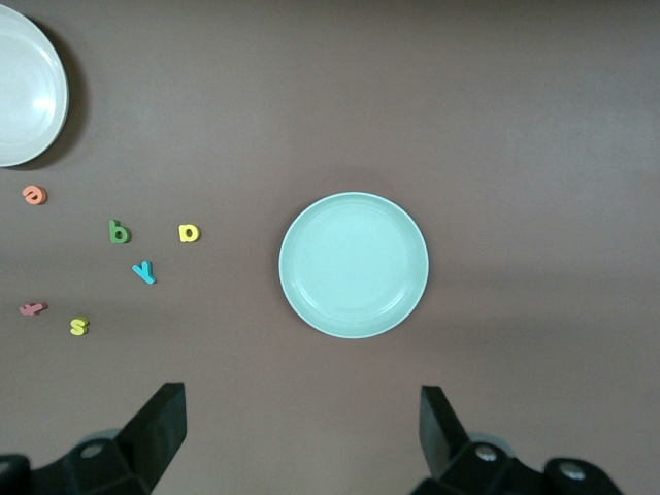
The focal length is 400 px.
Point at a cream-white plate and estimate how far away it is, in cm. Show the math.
Position in the image: (21, 87)
Edges: (34, 24), (34, 158)
Size in the image = 158 - 24 = 134 px
Physical size ≈ 16.4 cm
Distance from the camera = focal length * physical size / size in the image = 400 * 16.4 / 134 = 49.0 cm
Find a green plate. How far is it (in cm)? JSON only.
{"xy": [353, 264], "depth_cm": 55.0}
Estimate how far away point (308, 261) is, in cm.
54.9
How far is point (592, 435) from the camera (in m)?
0.587
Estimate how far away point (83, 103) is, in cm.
52.9
